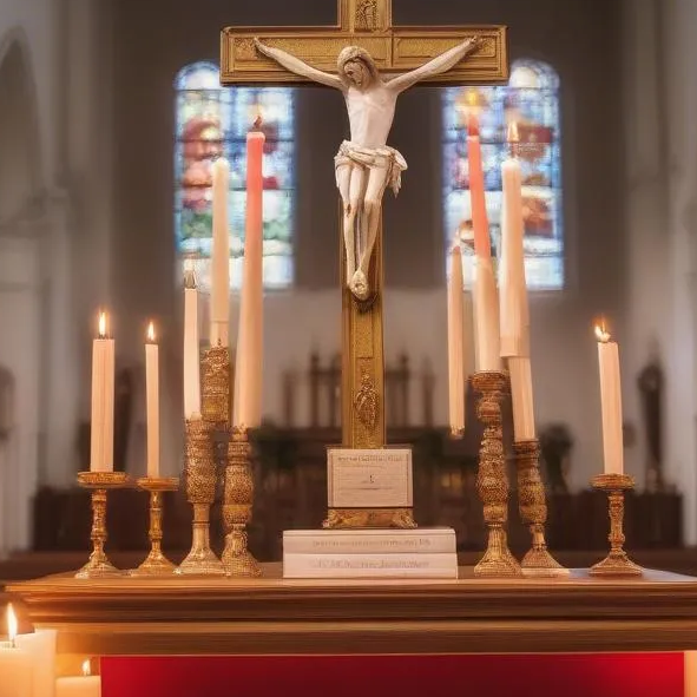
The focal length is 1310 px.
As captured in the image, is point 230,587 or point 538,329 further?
point 538,329

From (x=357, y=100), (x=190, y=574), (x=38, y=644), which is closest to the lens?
(x=38, y=644)

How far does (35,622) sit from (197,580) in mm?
278

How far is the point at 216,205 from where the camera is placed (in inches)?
105

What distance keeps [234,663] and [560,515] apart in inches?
273

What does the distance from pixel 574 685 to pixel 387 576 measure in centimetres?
37

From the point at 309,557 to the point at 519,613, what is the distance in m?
0.42

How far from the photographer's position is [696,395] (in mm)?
9211

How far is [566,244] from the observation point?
996cm

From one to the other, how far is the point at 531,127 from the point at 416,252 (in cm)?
132

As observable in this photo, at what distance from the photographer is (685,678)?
7.30 ft

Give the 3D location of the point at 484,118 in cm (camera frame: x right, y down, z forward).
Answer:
(102, -173, 989)

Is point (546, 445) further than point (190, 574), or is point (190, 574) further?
point (546, 445)

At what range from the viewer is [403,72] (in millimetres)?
2989

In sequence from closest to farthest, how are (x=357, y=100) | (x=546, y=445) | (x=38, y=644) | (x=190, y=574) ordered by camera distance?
(x=38, y=644) → (x=190, y=574) → (x=357, y=100) → (x=546, y=445)

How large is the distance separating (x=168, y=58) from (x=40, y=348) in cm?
251

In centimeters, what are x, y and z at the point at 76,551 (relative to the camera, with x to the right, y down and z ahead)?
(-187, 139, 900)

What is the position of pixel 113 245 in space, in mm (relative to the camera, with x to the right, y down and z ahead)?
(-1785, -779, 10058)

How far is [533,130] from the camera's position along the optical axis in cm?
1016

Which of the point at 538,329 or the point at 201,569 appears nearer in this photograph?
the point at 201,569

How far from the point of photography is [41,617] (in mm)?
2151

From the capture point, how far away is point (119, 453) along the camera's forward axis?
31.2ft

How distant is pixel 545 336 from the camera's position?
32.1 feet
